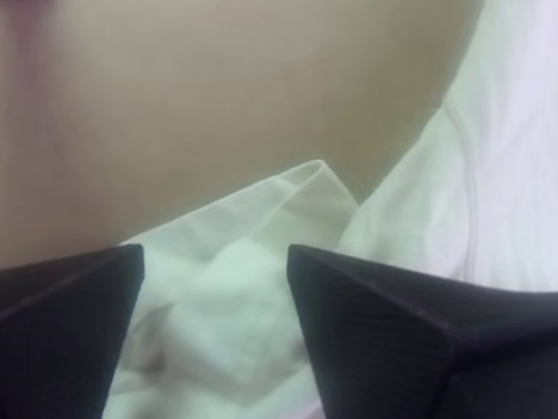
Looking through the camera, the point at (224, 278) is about 13 cm away.
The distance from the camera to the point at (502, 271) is 14 cm.
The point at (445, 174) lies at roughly 13 cm from the camera.
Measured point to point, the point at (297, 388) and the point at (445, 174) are 9 cm apart.
